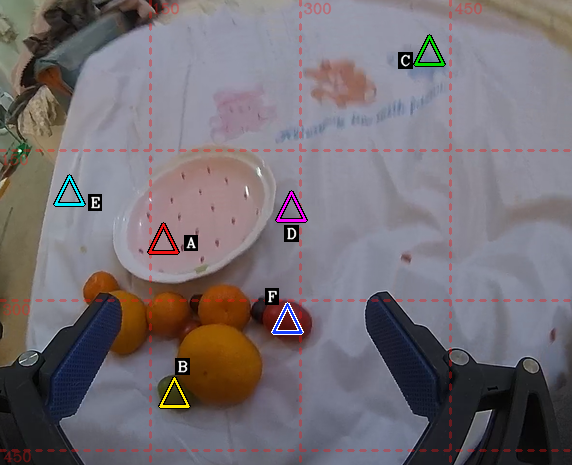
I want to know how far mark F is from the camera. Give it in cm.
22.1 cm

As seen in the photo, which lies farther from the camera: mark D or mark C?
Mark C

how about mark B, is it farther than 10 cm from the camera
Yes

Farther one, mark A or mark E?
Mark E

